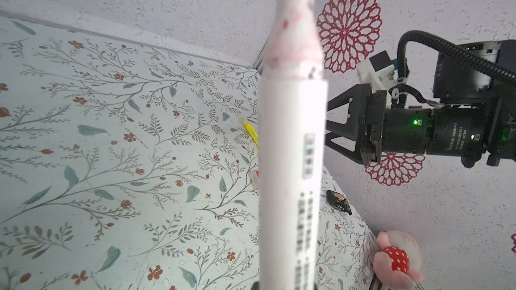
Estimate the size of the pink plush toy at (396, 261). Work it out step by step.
Physical span ~ 14.9 cm
Edges: (394, 230), (399, 289)
Span in the image = sqrt((399 - 394)**2 + (289 - 230)**2) = 59 px
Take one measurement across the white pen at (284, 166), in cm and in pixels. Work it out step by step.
Physical span ~ 1.5 cm
Edges: (260, 166), (321, 166)
Span in the image = 321 - 260 = 61 px
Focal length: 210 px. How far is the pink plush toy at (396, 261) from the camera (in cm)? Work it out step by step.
Distance from the camera = focal length * physical span / span in the image = 210 * 14.9 / 59 = 53.0 cm
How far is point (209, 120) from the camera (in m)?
0.470
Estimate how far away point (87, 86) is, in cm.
33.8
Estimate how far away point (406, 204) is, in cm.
63.3
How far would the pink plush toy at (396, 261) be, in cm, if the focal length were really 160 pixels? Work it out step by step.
Distance from the camera = focal length * physical span / span in the image = 160 * 14.9 / 59 = 40.4 cm
